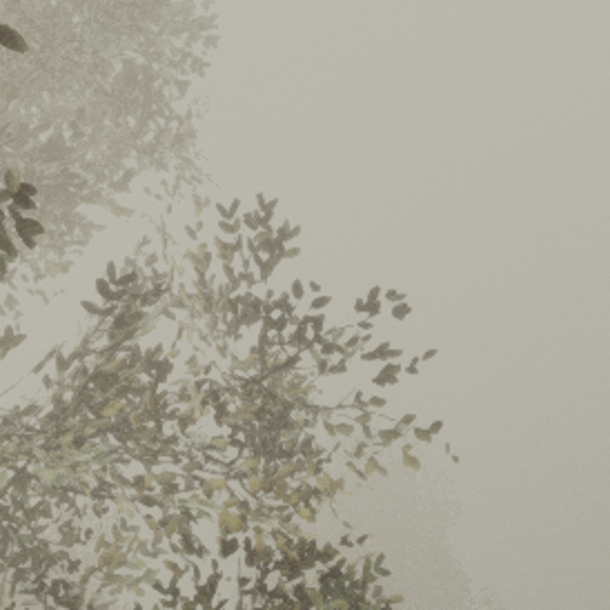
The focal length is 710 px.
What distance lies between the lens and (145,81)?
9.47m

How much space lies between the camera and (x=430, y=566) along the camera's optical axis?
3486cm

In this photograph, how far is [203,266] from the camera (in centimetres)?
566

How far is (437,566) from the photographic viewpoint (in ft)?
113

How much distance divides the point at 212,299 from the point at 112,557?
302 centimetres

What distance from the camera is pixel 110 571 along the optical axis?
5427 mm

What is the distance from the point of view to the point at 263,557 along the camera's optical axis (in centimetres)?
640

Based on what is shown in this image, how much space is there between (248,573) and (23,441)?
3495 cm

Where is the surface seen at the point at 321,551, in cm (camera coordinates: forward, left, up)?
(599, -12, -215)

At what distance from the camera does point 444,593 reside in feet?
108

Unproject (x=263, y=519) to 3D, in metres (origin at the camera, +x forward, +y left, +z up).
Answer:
(5.97, 0.37, -1.88)

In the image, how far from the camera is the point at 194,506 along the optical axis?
5.33 m
